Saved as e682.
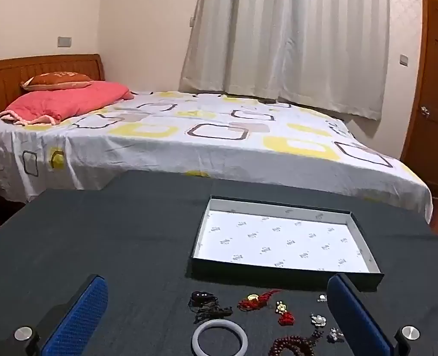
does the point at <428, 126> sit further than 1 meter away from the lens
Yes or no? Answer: yes
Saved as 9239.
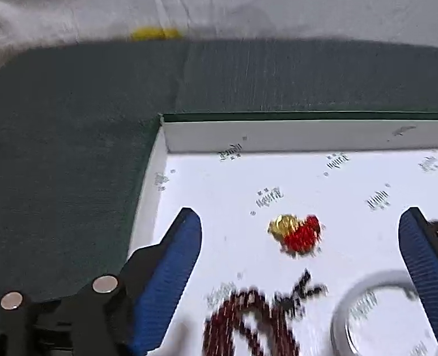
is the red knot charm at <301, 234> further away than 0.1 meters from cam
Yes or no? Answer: yes
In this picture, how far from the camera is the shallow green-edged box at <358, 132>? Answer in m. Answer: 0.23 meters
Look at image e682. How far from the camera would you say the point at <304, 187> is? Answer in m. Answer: 0.77 meters
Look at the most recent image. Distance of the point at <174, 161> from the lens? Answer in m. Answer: 0.25 meters
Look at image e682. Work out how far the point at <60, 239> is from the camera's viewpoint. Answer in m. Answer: 0.43 meters
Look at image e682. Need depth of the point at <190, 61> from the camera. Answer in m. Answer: 2.02 meters
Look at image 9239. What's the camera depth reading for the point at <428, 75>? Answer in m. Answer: 0.33 meters
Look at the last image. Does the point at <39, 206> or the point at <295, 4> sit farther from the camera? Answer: the point at <295, 4>
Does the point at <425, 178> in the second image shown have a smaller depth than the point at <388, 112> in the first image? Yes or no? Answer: yes
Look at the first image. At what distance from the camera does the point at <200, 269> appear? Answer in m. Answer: 0.38 meters
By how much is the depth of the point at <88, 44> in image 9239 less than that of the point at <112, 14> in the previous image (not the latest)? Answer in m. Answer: 1.51 meters
